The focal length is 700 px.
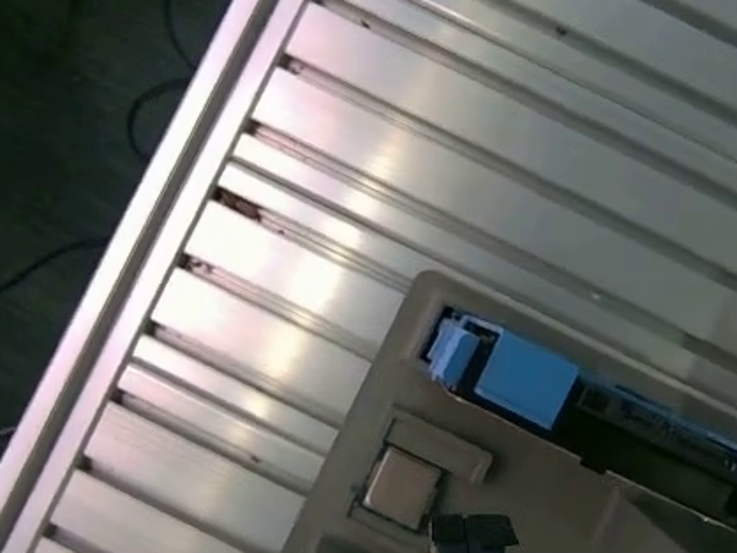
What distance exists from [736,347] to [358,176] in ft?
0.727

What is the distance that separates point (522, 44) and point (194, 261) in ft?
0.701

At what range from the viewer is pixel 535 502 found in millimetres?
354

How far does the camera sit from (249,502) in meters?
0.374

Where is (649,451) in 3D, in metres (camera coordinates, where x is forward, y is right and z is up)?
(0.209, 0.087, -0.054)

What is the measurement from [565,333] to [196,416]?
20.0 centimetres

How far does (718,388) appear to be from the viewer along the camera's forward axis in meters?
0.358

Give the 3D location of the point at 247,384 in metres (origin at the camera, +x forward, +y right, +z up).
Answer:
(0.377, -0.063, -0.058)

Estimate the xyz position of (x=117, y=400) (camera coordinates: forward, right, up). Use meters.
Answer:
(0.387, -0.135, -0.067)

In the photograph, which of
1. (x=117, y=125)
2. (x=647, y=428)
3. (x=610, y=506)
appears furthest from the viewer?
(x=117, y=125)

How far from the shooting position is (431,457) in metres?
0.352

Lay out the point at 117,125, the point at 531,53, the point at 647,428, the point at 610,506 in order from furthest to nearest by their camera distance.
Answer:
1. the point at 117,125
2. the point at 531,53
3. the point at 610,506
4. the point at 647,428

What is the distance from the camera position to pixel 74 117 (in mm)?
1253

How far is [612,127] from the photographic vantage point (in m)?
0.367

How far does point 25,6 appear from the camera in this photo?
49.70 inches

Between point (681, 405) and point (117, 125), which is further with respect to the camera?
point (117, 125)

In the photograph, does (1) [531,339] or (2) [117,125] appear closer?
(1) [531,339]

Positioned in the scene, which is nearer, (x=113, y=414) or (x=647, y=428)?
(x=647, y=428)

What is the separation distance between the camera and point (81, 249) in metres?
1.246

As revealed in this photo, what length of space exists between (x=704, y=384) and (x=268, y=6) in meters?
0.311

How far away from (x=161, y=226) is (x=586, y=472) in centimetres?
26.2

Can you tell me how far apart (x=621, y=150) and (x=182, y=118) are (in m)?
0.237

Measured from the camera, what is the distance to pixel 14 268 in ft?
4.111
